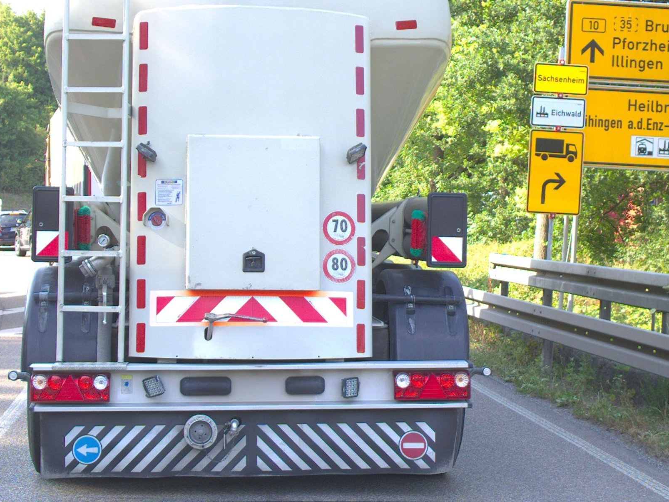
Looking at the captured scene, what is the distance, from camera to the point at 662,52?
17654 millimetres

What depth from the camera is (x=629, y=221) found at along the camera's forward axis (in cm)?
3175

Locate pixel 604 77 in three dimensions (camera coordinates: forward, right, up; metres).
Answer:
(17.61, 3.31, 2.11)

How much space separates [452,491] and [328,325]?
1.30 m

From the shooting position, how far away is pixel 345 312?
7835mm

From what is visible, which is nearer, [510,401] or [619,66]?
[510,401]

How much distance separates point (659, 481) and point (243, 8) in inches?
149

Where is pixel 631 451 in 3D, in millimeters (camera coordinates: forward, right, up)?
(9860, 2034, -1363)

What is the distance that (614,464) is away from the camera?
30.5ft

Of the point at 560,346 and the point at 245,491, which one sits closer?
the point at 245,491

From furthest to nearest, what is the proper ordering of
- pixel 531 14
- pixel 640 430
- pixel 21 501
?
pixel 531 14 > pixel 640 430 > pixel 21 501

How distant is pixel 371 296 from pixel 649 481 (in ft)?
7.23

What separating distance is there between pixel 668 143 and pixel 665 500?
33.6 feet

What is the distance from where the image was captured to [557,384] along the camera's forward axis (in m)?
12.9

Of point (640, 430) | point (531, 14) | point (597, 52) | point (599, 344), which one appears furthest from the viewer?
point (531, 14)

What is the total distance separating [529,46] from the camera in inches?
944

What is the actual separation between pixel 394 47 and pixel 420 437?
2.18m

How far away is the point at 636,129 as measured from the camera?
17.7 metres

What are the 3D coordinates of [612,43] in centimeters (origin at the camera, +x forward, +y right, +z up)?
(1765, 342, 253)

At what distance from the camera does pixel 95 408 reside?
7605 mm

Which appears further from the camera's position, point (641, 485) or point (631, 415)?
point (631, 415)

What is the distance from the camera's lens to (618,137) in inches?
677

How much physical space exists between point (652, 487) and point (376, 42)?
10.1 ft
